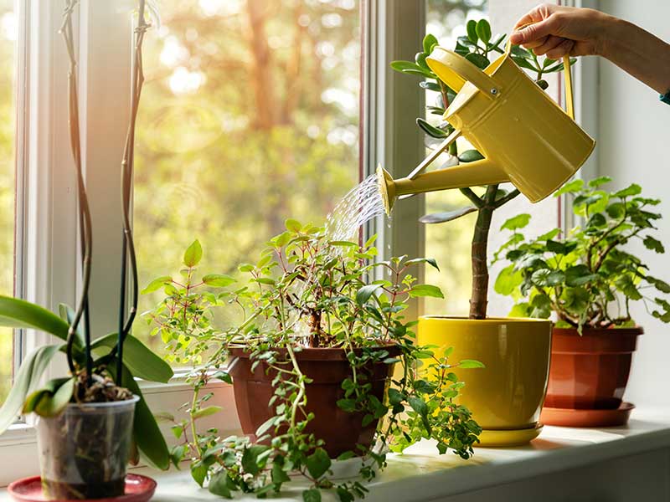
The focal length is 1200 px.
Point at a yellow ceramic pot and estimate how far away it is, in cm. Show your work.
Pixel: (502, 371)
Endpoints: (462, 318), (536, 435)
Size in pixels = √((536 − 462)² + (435 − 318)²) = 138 px
Real size ≈ 16.7 cm
Distance from the camera = focal length × real size / size in pixels = 1200 × 16.7 / 138 = 145.2 cm
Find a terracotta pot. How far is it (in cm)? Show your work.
Pixel: (317, 396)
Endpoints: (234, 387), (383, 399)
Size in pixels = √((383 − 234)² + (399 − 387)²) = 149 px
Real size ≈ 15.8 cm
Distance from the camera = focal length × real size / size in pixels = 1200 × 15.8 / 149 = 127.2 cm
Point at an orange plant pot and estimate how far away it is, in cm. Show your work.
Pixel: (589, 376)
Endpoints: (566, 424), (611, 329)
Size in pixels = √((611 − 566)² + (424 − 329)²) = 105 px
Real size ≈ 14.4 cm
Distance from the camera = focal length × real size / size in pixels = 1200 × 14.4 / 105 = 164.6 cm
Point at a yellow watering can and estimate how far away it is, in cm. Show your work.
Pixel: (499, 131)
Endpoints: (377, 168), (574, 123)
Size in pixels = √((574 − 377)² + (168 − 123)²) = 202 px
Real size ≈ 22.0 cm
Distance from the camera = focal length × real size / size in pixels = 1200 × 22.0 / 202 = 130.7 cm
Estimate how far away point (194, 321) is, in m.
1.315
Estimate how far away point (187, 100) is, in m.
1.447
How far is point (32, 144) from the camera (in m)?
1.304
